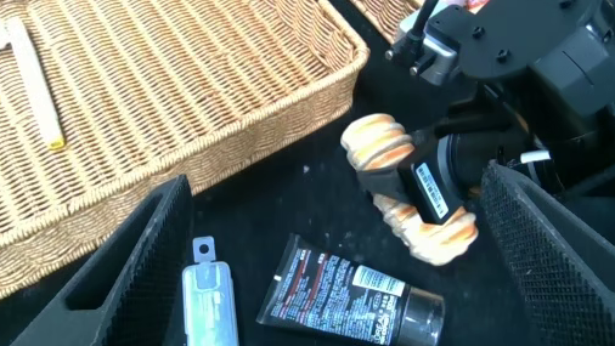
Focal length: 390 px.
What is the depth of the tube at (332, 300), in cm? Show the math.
Physical span: about 12.9 cm
Edges: (273, 277), (438, 343)
Span in pixels = sqrt((438 - 273)^2 + (343 - 277)^2) = 178 px
Distance from the camera = focal length * physical span / span in pixels = 390 * 12.9 / 178 = 28.3 cm
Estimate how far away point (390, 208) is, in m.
0.316
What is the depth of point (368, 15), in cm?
44.7
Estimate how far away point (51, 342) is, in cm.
6.7
